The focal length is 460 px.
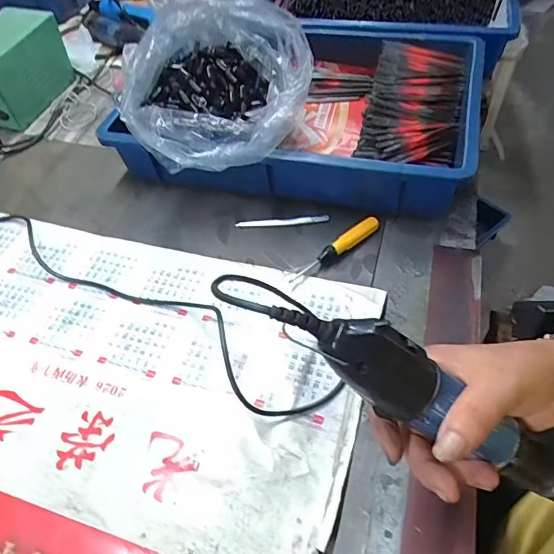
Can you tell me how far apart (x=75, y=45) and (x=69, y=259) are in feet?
1.765

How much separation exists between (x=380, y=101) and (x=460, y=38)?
0.704 feet

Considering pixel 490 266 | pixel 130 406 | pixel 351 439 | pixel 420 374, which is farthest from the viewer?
pixel 490 266

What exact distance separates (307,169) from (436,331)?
214 millimetres

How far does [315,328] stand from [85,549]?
0.863ft

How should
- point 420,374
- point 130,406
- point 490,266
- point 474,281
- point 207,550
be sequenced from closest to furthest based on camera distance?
point 420,374, point 207,550, point 130,406, point 474,281, point 490,266

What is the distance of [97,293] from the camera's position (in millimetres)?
502

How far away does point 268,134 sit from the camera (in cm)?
49.6

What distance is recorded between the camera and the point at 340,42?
678 millimetres

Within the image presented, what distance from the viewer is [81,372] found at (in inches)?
17.47

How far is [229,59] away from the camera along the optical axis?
2.006 ft

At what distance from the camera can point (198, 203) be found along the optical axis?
1.899ft

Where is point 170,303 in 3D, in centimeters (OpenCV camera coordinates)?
(-11.2, 2.8, 48.3)

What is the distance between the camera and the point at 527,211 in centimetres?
141.5

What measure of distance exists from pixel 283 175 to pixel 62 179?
1.071 feet

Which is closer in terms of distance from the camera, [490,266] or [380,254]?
[380,254]

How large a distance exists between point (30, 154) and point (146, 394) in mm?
438

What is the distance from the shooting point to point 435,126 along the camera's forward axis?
1.711ft

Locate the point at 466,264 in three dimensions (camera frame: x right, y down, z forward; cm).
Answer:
(19.8, -1.3, 48.0)

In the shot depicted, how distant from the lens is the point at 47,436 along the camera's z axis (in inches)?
16.07

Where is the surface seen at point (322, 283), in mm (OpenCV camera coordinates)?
(47, 6, 475)

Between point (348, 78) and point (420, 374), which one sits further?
point (348, 78)

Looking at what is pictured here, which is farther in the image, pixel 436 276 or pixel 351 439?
pixel 436 276
